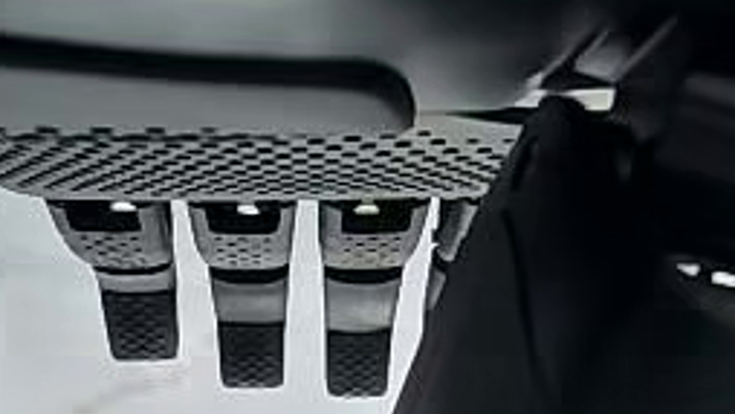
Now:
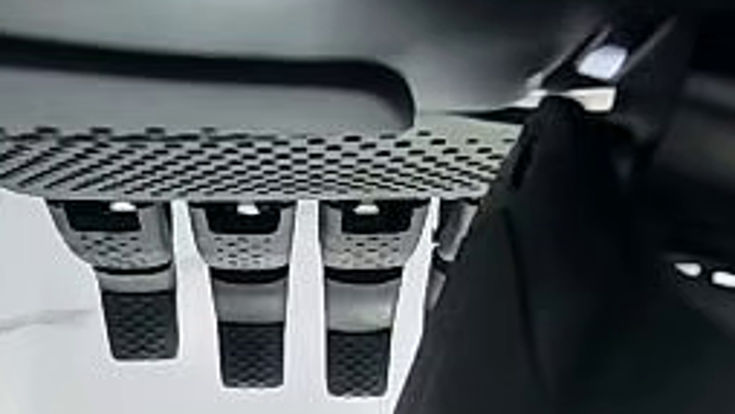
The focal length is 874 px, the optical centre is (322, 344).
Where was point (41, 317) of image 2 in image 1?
out of view
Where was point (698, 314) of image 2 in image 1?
on the gripper
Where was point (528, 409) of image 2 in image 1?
on the gripper
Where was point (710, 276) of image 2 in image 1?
on the gripper
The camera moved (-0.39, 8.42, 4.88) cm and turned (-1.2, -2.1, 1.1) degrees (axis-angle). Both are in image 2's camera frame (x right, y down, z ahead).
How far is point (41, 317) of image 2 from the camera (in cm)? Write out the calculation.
Same point in image 1: out of view, so can't triangulate
Depth ≈ 77.7 cm
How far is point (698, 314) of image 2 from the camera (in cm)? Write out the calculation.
Same point in image 1: it moves with the camera, so can't triangulate
Depth ≈ 6.1 cm
